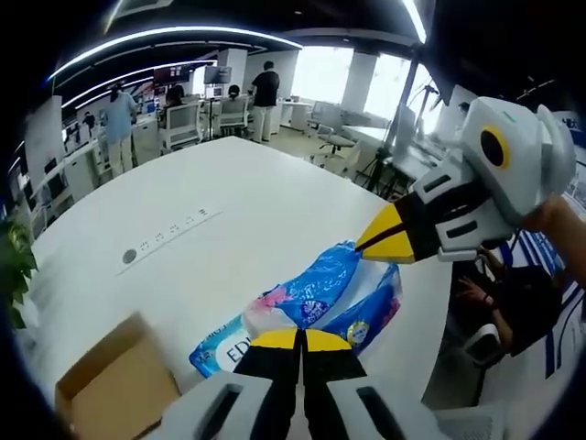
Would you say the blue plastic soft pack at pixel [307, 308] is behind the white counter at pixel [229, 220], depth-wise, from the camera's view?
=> No
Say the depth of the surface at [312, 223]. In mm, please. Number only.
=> 458
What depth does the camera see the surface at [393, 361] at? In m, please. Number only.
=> 0.239
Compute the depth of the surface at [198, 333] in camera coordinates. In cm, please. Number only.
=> 23.2
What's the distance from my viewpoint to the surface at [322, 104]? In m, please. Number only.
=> 3.184
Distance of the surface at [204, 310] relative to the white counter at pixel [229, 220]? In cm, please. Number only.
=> 22.1
